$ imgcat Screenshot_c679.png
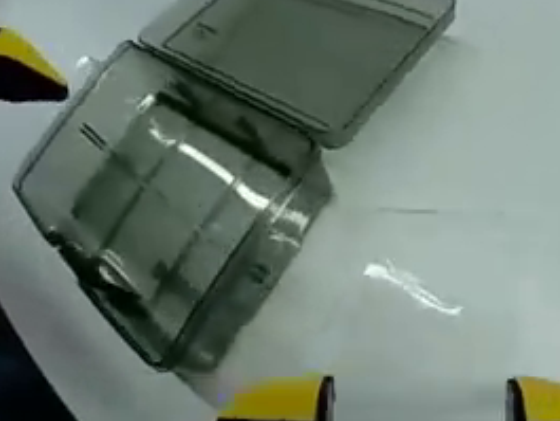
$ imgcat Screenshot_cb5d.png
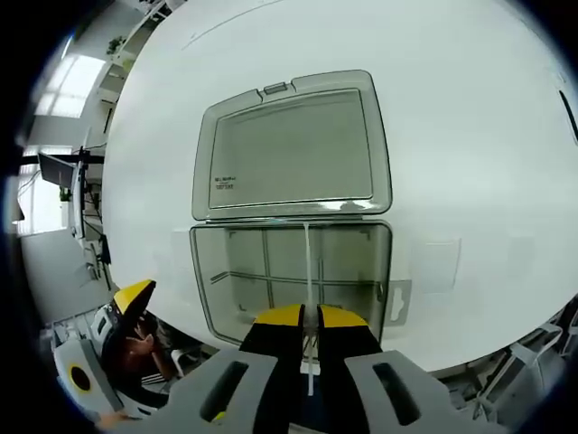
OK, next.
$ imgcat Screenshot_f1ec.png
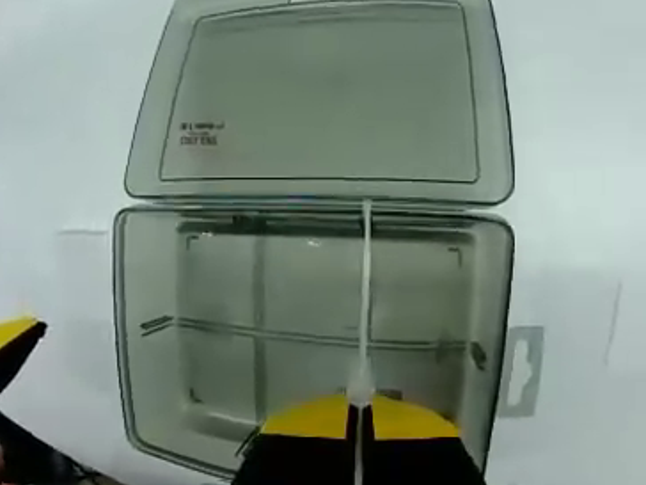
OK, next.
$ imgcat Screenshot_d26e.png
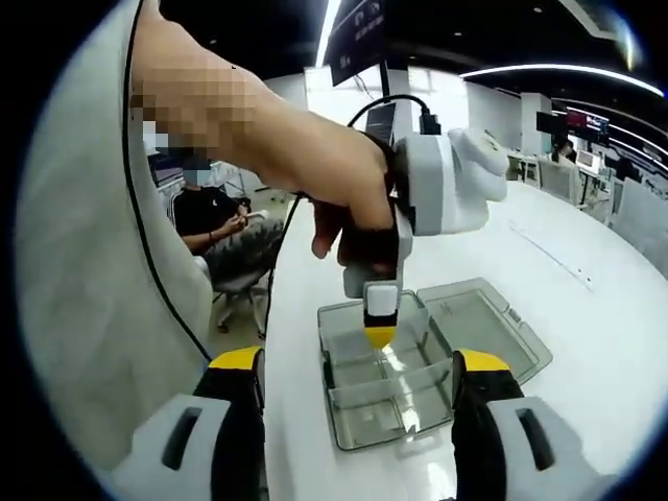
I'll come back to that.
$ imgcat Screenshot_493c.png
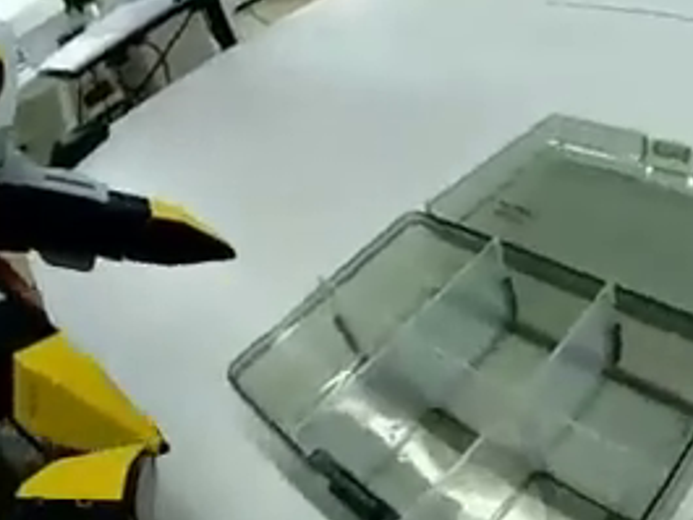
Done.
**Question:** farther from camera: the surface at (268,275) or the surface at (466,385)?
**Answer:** The surface at (268,275).

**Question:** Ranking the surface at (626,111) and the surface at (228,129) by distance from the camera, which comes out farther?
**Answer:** The surface at (228,129).

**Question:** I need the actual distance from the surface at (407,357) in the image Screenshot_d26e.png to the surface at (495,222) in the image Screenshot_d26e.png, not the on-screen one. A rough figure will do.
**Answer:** 18 in.

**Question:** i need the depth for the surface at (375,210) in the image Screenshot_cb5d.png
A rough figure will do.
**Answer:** 5 in.

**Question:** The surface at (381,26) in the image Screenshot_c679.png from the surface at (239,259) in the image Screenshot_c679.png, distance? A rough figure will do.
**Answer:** 6 in.

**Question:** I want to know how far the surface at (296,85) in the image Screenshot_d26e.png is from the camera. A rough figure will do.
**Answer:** 128 in.

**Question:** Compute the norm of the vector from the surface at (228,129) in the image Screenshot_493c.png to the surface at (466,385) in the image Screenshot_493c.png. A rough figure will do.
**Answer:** 16 in.

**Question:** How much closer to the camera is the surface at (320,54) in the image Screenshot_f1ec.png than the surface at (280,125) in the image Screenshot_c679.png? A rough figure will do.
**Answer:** 1 in.

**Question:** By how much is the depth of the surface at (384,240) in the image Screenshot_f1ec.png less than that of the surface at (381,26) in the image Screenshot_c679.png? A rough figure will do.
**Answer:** 3 in.

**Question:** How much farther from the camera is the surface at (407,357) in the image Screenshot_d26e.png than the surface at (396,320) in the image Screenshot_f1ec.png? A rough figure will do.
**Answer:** 2 in.

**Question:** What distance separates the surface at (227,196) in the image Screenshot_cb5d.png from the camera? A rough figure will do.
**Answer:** 6 in.

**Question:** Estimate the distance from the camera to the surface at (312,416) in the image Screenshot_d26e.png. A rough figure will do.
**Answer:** 7 in.

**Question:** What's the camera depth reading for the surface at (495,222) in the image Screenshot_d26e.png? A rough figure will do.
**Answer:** 20 in.

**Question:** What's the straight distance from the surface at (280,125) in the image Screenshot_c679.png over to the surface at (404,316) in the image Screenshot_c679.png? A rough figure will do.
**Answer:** 4 in.

